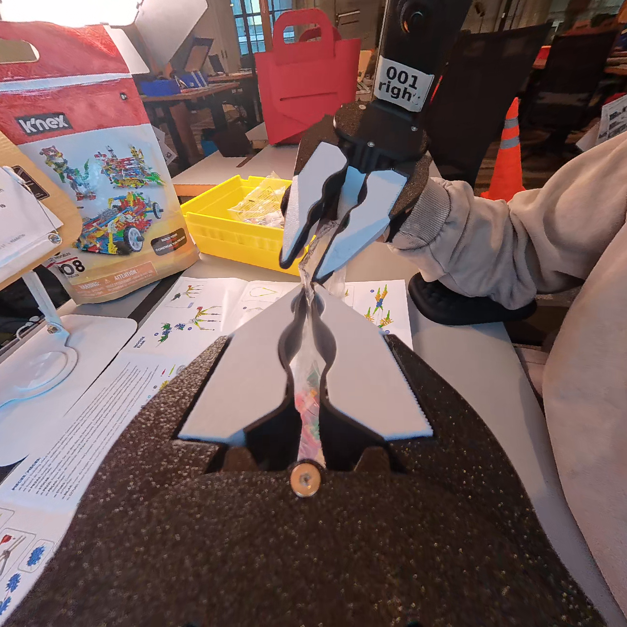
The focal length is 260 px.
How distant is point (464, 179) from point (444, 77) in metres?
0.507

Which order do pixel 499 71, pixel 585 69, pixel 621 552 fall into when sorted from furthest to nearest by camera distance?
pixel 585 69, pixel 499 71, pixel 621 552

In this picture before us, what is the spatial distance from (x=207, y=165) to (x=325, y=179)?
86.7 cm

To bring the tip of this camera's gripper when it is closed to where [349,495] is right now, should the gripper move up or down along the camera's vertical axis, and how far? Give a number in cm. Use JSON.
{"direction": "down", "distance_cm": 4.9}

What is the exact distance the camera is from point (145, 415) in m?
0.068

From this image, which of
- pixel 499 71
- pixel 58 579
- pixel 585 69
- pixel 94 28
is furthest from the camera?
pixel 585 69

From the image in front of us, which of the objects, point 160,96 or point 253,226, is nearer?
point 253,226

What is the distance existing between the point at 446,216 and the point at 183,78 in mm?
3688

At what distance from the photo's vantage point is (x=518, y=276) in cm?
34.7

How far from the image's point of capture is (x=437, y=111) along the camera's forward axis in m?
1.077

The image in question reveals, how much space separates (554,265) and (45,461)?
621 millimetres

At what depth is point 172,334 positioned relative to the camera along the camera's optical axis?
16.56 inches

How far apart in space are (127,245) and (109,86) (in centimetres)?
22.2

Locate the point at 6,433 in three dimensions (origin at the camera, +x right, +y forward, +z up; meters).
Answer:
(-0.369, 0.316, -0.144)

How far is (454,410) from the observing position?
71mm

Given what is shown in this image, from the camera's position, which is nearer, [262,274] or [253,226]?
[253,226]

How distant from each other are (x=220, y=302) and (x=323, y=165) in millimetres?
346

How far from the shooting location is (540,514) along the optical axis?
238 mm

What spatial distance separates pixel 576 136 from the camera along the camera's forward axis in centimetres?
302.6

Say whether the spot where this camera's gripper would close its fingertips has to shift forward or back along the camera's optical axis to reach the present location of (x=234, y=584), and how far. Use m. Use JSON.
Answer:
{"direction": "back", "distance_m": 0.113}

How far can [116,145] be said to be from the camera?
40.2 centimetres

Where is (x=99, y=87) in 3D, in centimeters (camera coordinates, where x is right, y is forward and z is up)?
(-29.0, 35.6, 30.6)

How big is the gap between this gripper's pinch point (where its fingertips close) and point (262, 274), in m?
0.389

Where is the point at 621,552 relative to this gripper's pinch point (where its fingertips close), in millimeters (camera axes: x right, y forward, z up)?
(229, 43, -192)

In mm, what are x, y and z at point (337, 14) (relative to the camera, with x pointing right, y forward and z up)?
(362, 4028, 4577)

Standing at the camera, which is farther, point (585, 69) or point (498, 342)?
point (585, 69)

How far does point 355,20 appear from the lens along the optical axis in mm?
3923
